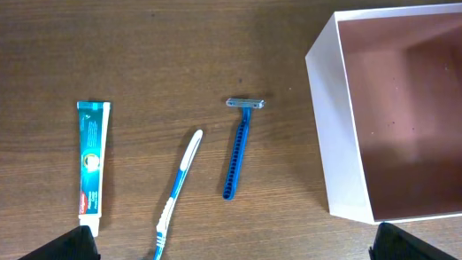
Q: Which side of the blue razor near (245,103) needs a block so the toothpaste tube near (93,110) can't slide sideways into it, right or left, from the camera's view? Return JSON.
A: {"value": "left"}
Q: In pixel coordinates, is x of the toothpaste tube near (93,110) minus x of the blue razor near (245,103) negative or positive? Return JSON.
A: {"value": "negative"}
